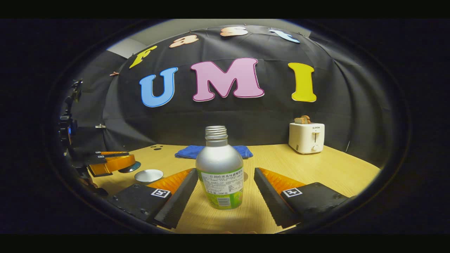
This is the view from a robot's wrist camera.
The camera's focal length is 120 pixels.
Q: Along the viewing direction, how far away is the bottle at pixel (219, 163)?
A: approx. 14.1 cm
Q: Planning a pinch grasp: is the bottle at pixel (219, 163) narrower than the 20 cm finger gap?
A: yes
Q: Depth of the white toaster at pixel (307, 134) from the viewer?
A: approx. 38.4 cm
